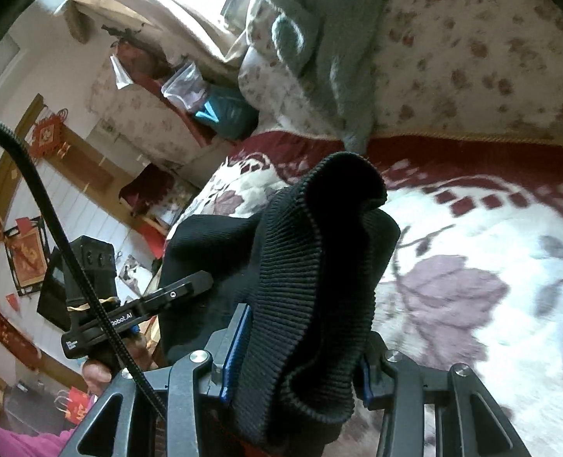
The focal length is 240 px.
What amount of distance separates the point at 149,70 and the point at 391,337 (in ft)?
4.526

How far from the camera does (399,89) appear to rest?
0.978 ft

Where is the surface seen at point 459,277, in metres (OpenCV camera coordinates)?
(0.139, 0.035, 0.146)

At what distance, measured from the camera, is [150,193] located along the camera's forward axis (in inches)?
51.67

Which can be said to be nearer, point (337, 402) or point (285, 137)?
point (337, 402)

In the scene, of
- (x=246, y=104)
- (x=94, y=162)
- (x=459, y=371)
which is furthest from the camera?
(x=94, y=162)

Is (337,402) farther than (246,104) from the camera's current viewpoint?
No

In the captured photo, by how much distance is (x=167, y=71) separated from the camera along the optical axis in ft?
3.034

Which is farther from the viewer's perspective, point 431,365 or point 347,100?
point 347,100

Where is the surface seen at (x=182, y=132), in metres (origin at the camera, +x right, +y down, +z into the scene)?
(-0.627, -0.615, 1.337)

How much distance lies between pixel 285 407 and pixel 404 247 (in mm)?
193

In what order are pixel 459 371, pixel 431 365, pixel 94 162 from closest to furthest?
pixel 459 371
pixel 431 365
pixel 94 162

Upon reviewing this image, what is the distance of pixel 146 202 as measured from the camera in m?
1.297

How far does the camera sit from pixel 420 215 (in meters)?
0.224

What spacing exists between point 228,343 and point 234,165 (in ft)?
2.083

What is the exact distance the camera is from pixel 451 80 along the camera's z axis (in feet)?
0.701

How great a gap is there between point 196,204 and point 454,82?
28.25 inches

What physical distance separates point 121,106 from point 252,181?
55.66 inches

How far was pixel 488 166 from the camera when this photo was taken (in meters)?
0.193

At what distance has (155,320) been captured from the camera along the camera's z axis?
0.710 m

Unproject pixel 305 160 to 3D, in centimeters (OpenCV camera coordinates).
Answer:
(5.4, -15.7, 53.1)

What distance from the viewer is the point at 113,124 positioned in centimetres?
133.6

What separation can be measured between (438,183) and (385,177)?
0.295ft
